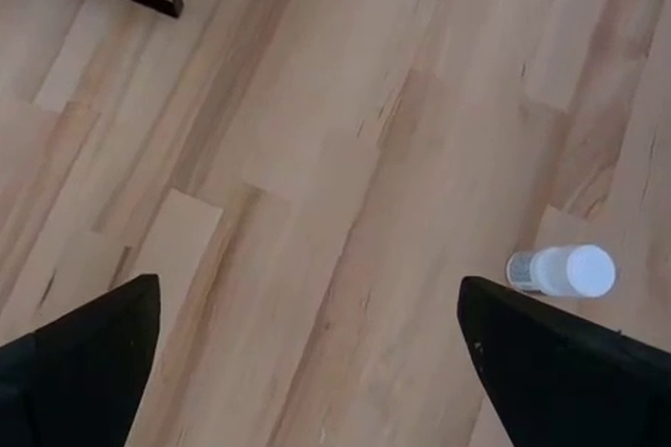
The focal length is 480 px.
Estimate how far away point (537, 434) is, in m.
0.081
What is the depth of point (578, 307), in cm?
36.5
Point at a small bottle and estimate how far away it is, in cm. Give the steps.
Position in the image: (569, 270)
Opposite edges: (508, 270), (614, 270)
Size in the image = 614 - 508 = 106 px
Actual size ≈ 7.0 cm
Distance from the camera = focal length × actual size / size in the image = 480 × 7.0 / 106 = 31.7 cm
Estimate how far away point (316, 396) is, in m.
0.339
